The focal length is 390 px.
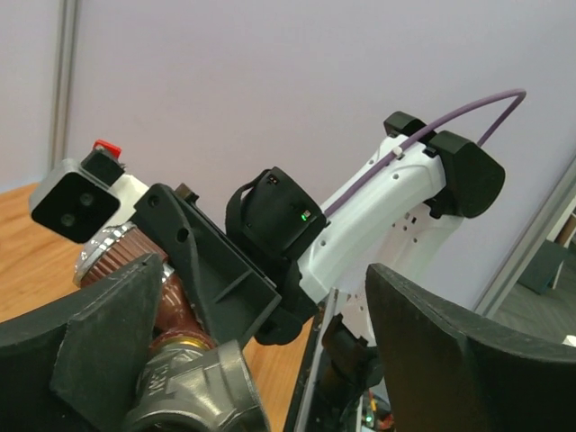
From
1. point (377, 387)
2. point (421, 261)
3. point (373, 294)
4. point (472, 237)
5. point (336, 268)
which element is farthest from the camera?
point (472, 237)

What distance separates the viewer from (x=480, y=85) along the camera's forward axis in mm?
682

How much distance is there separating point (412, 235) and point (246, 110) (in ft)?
1.54

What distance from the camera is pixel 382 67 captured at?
70.5 cm

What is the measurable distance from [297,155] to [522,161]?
40.7 cm

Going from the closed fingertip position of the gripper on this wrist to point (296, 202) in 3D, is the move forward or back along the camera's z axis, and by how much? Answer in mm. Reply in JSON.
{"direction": "forward", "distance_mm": 154}

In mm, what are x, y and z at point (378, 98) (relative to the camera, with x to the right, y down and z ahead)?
(165, -216, 725)

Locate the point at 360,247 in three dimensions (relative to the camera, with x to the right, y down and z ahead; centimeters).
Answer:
(6.9, 3.0, 37.9)

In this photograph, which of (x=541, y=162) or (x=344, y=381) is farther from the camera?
(x=541, y=162)

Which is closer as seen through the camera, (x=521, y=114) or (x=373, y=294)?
(x=373, y=294)

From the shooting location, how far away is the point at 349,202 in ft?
1.24

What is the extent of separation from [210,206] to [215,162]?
0.339 feet

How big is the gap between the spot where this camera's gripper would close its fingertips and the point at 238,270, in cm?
7.6

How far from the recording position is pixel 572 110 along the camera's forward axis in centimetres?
66.6

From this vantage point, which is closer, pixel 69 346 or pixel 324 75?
pixel 69 346

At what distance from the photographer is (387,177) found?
37.7 centimetres

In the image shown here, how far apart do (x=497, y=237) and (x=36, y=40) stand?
993 millimetres

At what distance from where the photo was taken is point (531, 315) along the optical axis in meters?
3.13

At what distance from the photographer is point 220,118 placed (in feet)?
2.64

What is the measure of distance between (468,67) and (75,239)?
67.7 centimetres

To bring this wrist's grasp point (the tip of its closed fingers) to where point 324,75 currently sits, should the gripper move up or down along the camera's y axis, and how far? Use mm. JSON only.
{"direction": "up", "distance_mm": 283}

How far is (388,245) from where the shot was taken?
1.548 ft

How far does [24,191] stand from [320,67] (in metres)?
0.69

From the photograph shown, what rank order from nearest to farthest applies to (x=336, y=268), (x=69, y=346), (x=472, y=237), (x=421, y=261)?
(x=69, y=346)
(x=336, y=268)
(x=421, y=261)
(x=472, y=237)

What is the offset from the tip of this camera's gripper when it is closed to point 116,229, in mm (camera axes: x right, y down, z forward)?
(-70, -14, 26)

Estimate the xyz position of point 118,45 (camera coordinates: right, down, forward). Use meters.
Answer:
(-0.359, -0.361, 0.800)

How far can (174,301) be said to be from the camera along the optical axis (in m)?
0.17
